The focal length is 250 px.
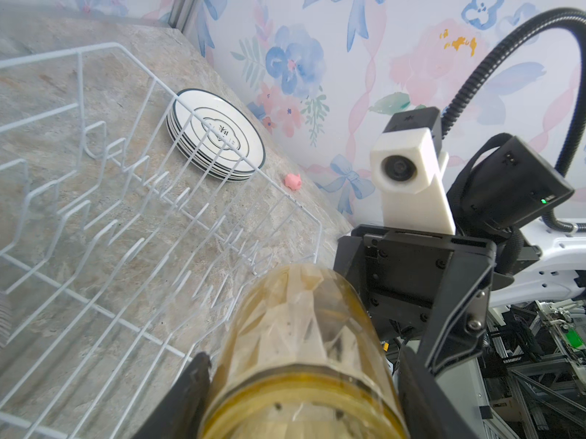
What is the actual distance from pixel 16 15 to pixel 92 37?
8.5 cm

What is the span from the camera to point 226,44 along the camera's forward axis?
64.1 centimetres

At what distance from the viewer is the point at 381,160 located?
0.15 m

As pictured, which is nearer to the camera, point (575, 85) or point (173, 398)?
point (173, 398)

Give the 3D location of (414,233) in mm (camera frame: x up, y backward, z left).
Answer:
(-10, -184, -91)

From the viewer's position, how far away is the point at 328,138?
668mm

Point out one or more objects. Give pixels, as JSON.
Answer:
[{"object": "white wire dish rack", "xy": [78, 76]}]

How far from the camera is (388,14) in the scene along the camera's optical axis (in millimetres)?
508

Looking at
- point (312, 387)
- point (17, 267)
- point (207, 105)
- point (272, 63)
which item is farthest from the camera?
point (272, 63)

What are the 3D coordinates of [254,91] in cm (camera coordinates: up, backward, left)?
(32.3, -67.5, 10.3)

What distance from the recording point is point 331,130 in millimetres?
654

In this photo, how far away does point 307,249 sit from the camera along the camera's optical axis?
20.44 inches

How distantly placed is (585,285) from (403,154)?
42.3 centimetres

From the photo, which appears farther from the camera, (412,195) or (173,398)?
(412,195)

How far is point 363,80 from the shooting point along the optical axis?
578 mm

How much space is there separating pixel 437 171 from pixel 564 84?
570 mm

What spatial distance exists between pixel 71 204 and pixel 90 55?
0.877 feet

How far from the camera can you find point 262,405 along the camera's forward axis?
6.2cm
